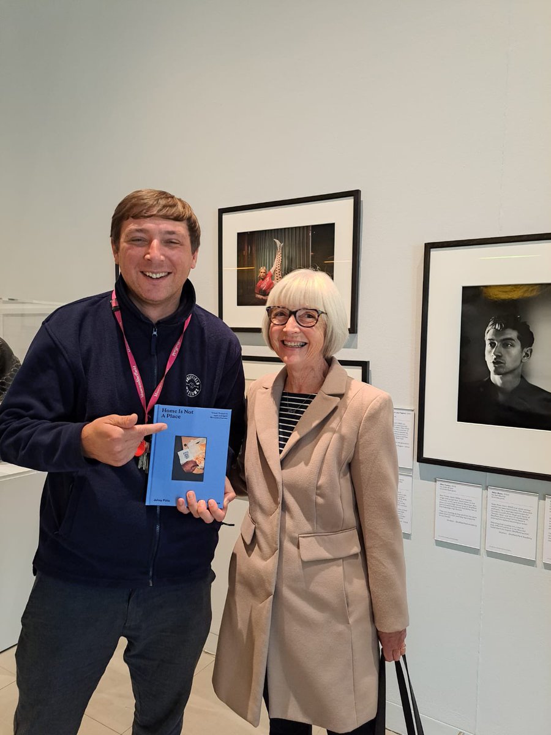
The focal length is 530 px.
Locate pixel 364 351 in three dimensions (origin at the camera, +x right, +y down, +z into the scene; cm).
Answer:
(37, -7, 223)

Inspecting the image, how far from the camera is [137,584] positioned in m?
1.38

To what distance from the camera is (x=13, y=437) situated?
129 centimetres

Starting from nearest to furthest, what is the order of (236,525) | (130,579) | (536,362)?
(130,579) → (536,362) → (236,525)

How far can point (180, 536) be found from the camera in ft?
4.68

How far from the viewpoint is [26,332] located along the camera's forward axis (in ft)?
8.02

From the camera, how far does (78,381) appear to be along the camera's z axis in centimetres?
136

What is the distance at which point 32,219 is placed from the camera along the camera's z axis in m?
3.31

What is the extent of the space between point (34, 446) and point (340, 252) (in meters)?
1.46

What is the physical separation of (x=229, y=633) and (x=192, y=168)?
83.6 inches

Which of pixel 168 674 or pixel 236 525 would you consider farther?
pixel 236 525

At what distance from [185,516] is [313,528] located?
0.35m

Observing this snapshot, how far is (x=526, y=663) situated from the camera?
6.30 ft

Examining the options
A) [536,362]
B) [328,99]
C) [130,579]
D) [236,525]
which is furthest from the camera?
[236,525]

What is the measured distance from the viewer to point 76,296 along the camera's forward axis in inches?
124

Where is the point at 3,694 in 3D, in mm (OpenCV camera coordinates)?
(-1230, 1477, 2398)

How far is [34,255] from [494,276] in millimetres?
2720

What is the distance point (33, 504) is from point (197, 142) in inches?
83.0

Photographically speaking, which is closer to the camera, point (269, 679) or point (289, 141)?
point (269, 679)

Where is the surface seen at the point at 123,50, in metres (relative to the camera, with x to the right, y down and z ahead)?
(-0.82, -1.71, 2.86)

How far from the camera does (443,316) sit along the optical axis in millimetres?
2016

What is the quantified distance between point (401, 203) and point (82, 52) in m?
2.15

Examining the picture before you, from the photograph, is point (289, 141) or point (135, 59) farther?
point (135, 59)
